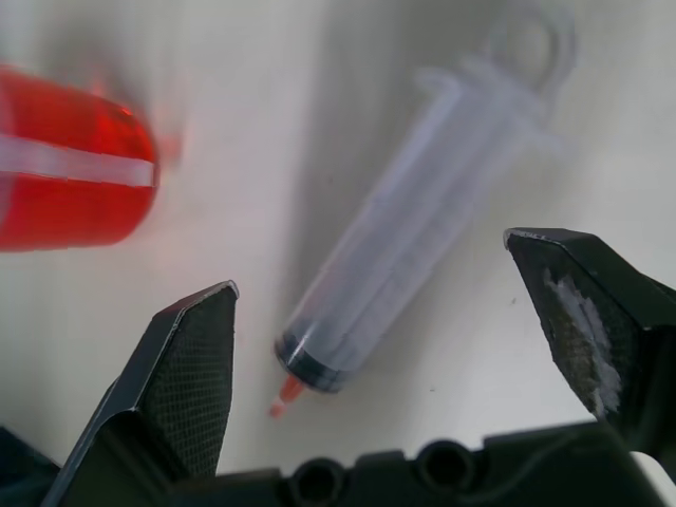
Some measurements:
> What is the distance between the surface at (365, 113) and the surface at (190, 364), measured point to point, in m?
approximately 0.137 meters
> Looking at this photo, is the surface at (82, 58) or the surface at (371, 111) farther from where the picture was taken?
the surface at (82, 58)
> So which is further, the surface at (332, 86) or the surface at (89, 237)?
the surface at (89, 237)
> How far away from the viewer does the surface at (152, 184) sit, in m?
approximately 0.227 meters
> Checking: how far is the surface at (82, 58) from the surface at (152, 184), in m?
approximately 0.091 meters
